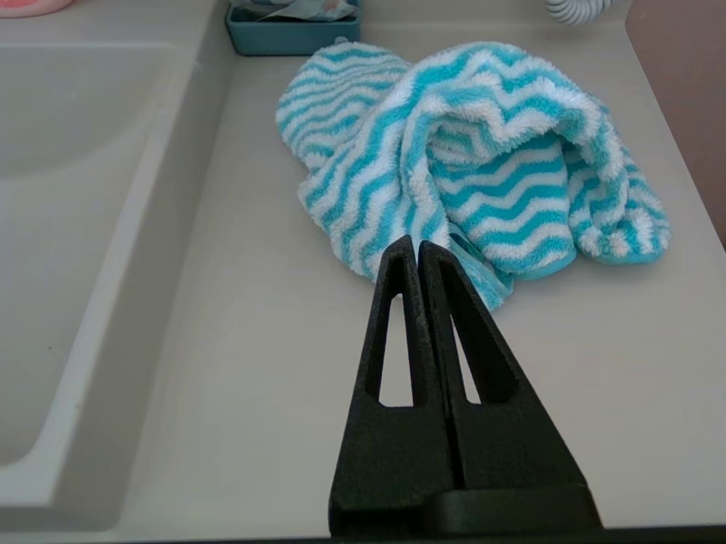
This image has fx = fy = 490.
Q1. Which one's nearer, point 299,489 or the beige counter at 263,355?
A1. point 299,489

